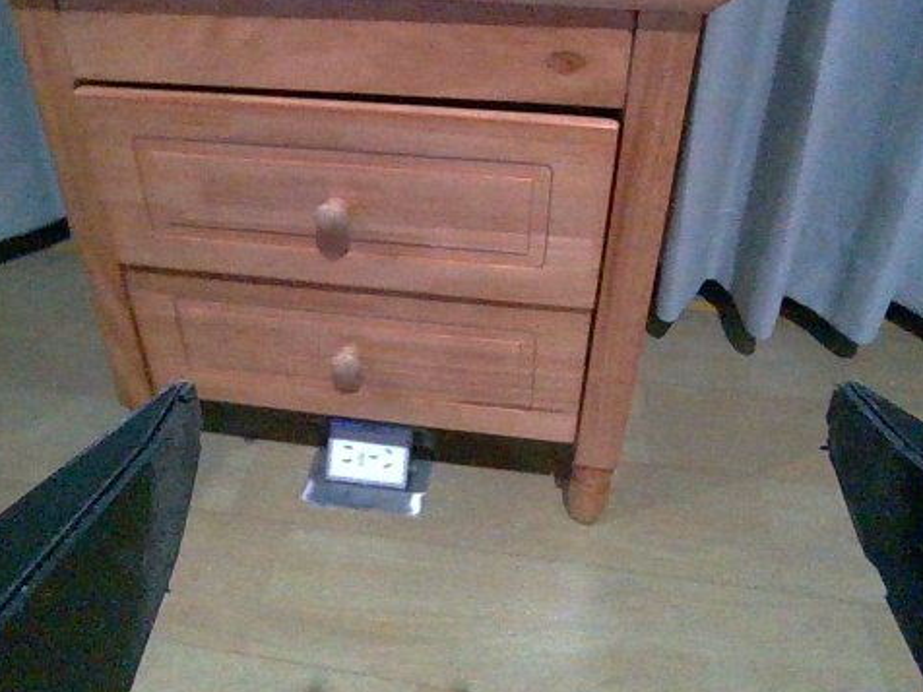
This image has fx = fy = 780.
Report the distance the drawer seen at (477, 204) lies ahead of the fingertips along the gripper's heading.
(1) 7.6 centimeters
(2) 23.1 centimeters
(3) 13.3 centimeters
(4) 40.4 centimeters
4

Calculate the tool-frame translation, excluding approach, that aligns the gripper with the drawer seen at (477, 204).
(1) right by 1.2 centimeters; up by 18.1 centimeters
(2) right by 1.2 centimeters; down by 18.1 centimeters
2

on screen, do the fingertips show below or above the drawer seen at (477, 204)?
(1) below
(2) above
1

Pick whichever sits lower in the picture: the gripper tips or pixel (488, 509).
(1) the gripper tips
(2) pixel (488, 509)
2

